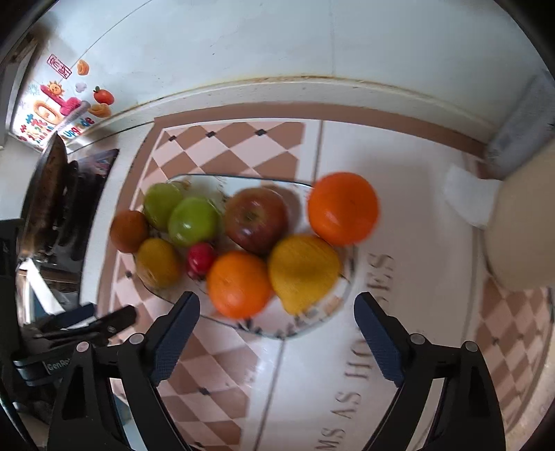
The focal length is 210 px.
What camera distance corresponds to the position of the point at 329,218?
159mm

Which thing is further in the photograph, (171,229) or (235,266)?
(171,229)

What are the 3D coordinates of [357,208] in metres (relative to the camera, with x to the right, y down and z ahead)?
(0.061, -0.020, 0.152)

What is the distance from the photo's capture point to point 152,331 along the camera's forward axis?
7.3 cm

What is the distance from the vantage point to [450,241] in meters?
0.193

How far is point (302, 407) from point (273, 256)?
0.603ft

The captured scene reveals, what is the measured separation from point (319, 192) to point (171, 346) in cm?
14.4

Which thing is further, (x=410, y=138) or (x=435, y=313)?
(x=410, y=138)

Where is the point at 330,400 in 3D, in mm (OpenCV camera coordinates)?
(62, 187, 182)

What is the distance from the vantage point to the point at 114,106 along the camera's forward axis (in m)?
0.304

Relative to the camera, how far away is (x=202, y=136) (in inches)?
11.82

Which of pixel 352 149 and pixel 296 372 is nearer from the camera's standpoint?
pixel 296 372

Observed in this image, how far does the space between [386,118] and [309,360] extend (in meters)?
0.329

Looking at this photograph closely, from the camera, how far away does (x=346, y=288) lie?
18.5 centimetres

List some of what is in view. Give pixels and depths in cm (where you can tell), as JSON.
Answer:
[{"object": "pan", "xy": [52, 205]}, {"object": "patterned glass plate", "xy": [284, 322]}, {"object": "yellow lemon", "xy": [304, 271], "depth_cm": 16.0}, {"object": "dark red apple", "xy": [257, 220], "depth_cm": 17.9}]

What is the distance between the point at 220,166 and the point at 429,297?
311mm

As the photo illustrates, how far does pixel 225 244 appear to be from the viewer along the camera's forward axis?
236mm

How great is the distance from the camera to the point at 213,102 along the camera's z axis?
0.296 metres
